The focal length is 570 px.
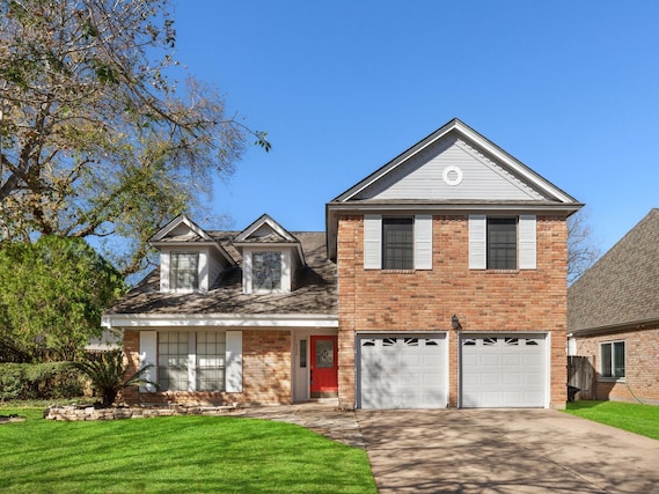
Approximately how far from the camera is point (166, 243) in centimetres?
1843

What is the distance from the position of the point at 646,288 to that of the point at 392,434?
13.6 meters

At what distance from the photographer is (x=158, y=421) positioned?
1396 cm

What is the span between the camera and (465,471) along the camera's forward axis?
8.70 metres

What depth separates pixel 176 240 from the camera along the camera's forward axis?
18473 mm

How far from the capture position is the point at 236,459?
30.3 feet

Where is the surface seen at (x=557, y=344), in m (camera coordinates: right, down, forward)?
(6.60, 2.82, 16.21)

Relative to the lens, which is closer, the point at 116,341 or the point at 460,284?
the point at 460,284

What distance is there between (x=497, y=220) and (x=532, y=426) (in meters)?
6.20

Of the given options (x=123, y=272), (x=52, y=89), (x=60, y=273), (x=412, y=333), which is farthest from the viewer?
(x=123, y=272)

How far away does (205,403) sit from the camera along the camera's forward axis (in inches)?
688

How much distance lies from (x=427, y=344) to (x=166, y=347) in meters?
8.09

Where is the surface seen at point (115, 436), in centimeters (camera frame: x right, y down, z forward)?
(-442, 392, 1181)

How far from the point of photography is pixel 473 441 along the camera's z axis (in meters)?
11.2

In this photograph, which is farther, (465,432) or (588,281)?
(588,281)

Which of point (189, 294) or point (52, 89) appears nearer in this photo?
point (52, 89)

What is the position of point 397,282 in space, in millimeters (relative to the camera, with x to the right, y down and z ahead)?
(1990, 1045, 16420)

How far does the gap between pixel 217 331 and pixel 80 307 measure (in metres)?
7.81

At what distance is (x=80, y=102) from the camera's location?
34.4 feet

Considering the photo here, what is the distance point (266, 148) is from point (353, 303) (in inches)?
335

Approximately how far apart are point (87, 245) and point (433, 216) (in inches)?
610

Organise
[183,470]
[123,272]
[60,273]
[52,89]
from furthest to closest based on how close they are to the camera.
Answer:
1. [123,272]
2. [60,273]
3. [52,89]
4. [183,470]

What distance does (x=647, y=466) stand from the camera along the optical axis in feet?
29.7
